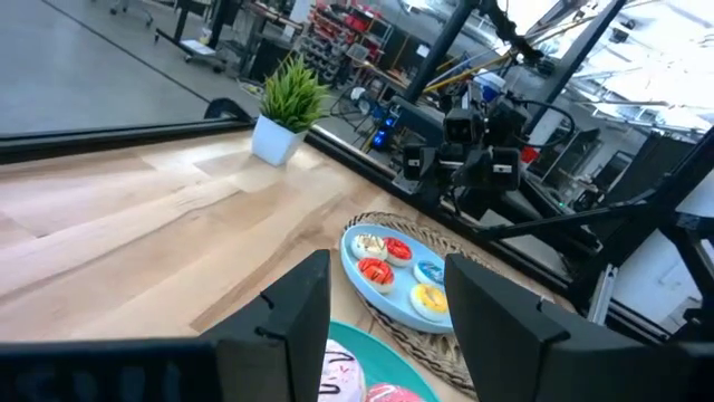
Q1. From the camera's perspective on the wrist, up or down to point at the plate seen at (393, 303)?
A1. down

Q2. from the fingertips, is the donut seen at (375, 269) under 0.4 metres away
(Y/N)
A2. Y

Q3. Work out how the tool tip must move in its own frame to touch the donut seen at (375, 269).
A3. 0.006 metres to the right; 0.145 metres down; 0.254 metres forward

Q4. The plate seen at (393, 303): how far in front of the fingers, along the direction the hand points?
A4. 0.204 metres

